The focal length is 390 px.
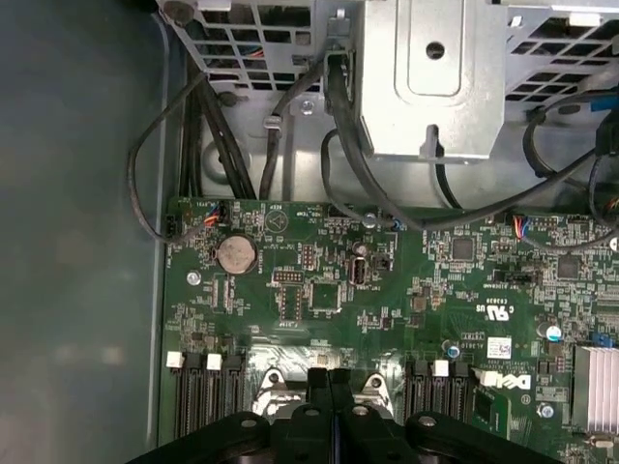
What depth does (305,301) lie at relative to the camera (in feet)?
0.687

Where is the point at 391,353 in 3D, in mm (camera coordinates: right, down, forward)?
(46, 64, 208)

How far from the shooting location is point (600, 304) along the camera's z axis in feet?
0.680

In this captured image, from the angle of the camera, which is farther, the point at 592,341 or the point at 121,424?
the point at 592,341

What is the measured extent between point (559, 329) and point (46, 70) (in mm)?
246

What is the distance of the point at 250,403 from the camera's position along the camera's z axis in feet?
0.682

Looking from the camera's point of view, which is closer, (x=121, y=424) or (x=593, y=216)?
(x=121, y=424)

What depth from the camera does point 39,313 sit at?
0.115 meters

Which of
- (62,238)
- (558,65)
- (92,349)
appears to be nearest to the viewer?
(62,238)

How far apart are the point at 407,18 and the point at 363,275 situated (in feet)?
0.380

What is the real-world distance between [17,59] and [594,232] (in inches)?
10.29

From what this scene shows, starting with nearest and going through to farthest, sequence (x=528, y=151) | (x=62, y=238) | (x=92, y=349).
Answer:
(x=62, y=238) → (x=92, y=349) → (x=528, y=151)

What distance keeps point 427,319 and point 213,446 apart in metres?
0.145

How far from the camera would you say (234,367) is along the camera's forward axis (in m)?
0.193

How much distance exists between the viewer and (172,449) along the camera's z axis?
0.300 feet

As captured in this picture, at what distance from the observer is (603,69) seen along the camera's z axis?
171 mm

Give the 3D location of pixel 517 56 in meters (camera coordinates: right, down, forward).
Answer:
(0.091, -0.078, 0.164)

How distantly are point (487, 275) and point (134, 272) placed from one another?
0.182 metres

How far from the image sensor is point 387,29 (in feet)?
0.420

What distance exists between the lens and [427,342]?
0.208 m

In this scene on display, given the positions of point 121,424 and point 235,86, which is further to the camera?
point 235,86

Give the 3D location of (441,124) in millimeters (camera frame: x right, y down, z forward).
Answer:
(45, -37, 127)

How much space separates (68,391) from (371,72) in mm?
152
